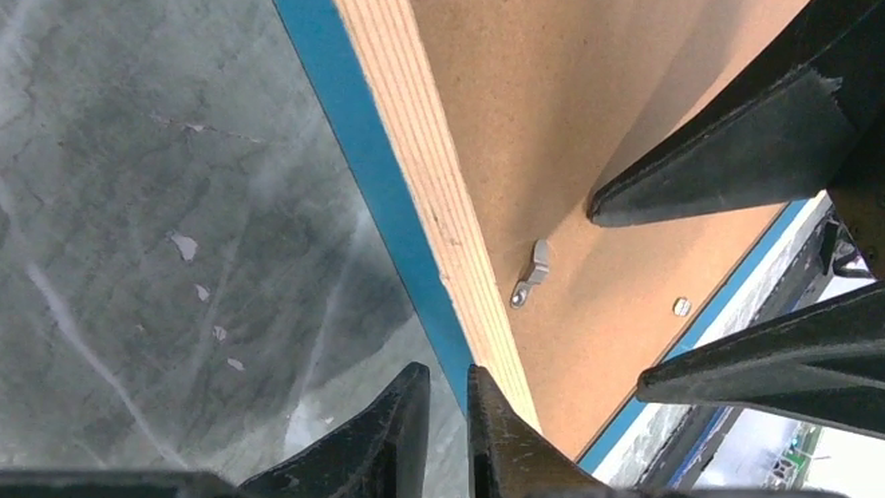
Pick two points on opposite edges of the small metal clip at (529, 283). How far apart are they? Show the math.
Actual span ≈ 2.1 cm
Edges: (519, 307), (548, 243)
Span in the image = √((548 - 519)² + (307 - 243)²) = 70 px
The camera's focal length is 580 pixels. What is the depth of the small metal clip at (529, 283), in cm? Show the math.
Depth = focal length × actual span / span in the image = 580 × 2.1 / 70 = 17.4 cm
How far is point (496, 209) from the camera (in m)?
0.154
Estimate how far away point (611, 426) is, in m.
0.269
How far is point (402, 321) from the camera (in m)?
0.160
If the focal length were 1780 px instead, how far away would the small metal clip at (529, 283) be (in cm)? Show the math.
Depth = focal length × actual span / span in the image = 1780 × 2.1 / 70 = 53.4 cm
